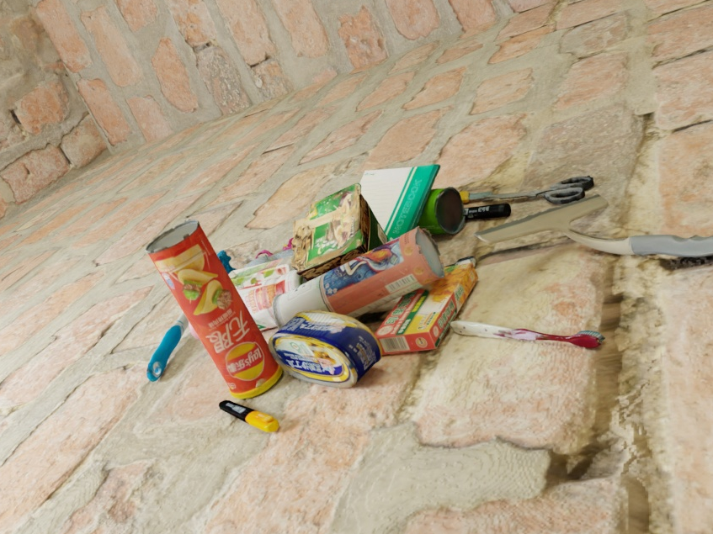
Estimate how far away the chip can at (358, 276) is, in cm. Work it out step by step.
Opposite edges: (277, 325), (436, 245)
Real span across the view ≈ 22.0 cm
Span in pixels = √((436 − 277)² + (325 − 245)²) = 178 px
Focal length ≈ 770 px
Distance = focal length × real span ÷ span in pixels = 770 × 22.0 ÷ 178 = 95.2 cm
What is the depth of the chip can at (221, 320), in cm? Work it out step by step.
Opposite edges: (168, 229), (261, 393)
Real span across the view ≈ 22.4 cm
Span in pixels = √((261 − 168)² + (393 − 229)²) = 189 px
Distance = focal length × real span ÷ span in pixels = 770 × 22.4 ÷ 189 = 91.3 cm
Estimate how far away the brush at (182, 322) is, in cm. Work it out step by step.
Opposite edges: (228, 255), (148, 379)
Real span across the view ≈ 22.9 cm
Span in pixels = √((228 − 148)² + (379 − 255)²) = 148 px
Distance = focal length × real span ÷ span in pixels = 770 × 22.9 ÷ 148 = 119.1 cm
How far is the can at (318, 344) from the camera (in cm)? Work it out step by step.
Opposite edges: (272, 336), (379, 360)
Real span across the view ≈ 12.5 cm
Span in pixels = √((379 − 272)² + (360 − 336)²) = 110 px
Distance = focal length × real span ÷ span in pixels = 770 × 12.5 ÷ 110 = 87.5 cm
